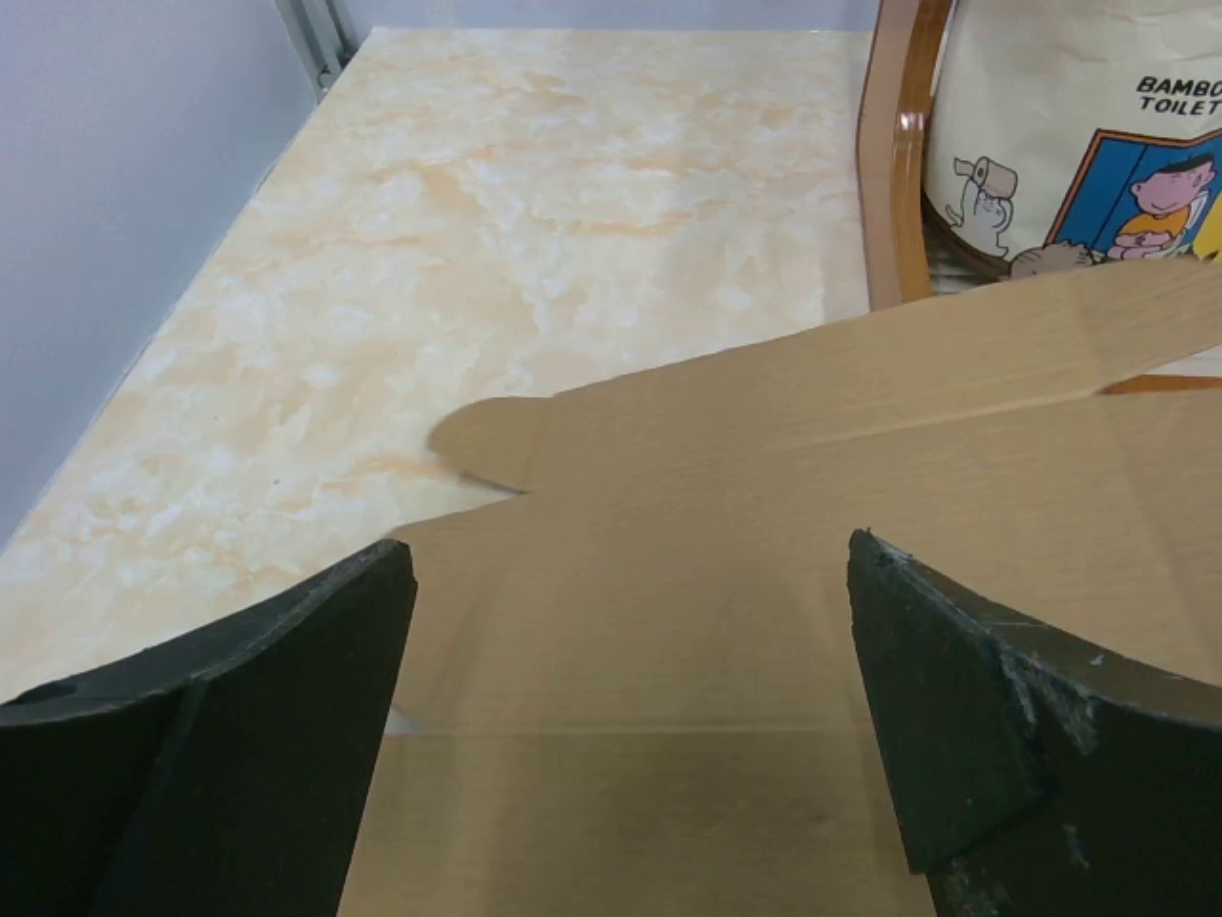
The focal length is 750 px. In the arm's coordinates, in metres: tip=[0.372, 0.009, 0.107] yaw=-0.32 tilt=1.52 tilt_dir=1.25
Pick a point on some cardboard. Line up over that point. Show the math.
Cardboard: pixel (631, 686)
Going straight down, the gripper lands at: (646, 703)
Error right in the picture ≈ -0.004 m
Error up in the picture ≈ 0.006 m
Picture right, in the arm's axes = (cos(yaw), sin(yaw)) = (cos(-0.32), sin(-0.32)) = (0.949, -0.315)
Picture up, in the arm's axes = (-sin(yaw), cos(yaw)) = (0.315, 0.949)
Move = error right * picture right + error up * picture up = -0.004 * (0.949, -0.315) + 0.006 * (0.315, 0.949) = (-0.002, 0.007) m
Goal = tip + move = (0.372, 0.009) + (-0.002, 0.007) = (0.370, 0.016) m
Distance to move = sqrt((-0.002)^2 + 0.007^2) = 0.007 m
Lined up to begin with (within 0.02 m)? 0.007 < 0.02, so yes
